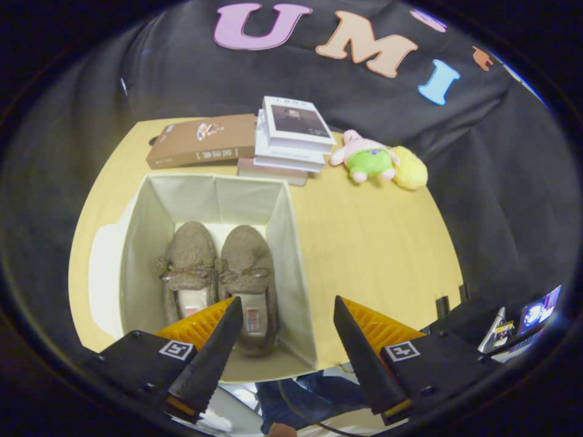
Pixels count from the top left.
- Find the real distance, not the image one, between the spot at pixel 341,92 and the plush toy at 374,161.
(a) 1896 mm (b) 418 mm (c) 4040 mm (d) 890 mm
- (b)
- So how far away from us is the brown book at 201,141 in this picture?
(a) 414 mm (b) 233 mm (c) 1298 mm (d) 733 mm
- (a)
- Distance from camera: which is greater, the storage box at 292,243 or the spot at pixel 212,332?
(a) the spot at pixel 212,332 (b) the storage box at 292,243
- (b)
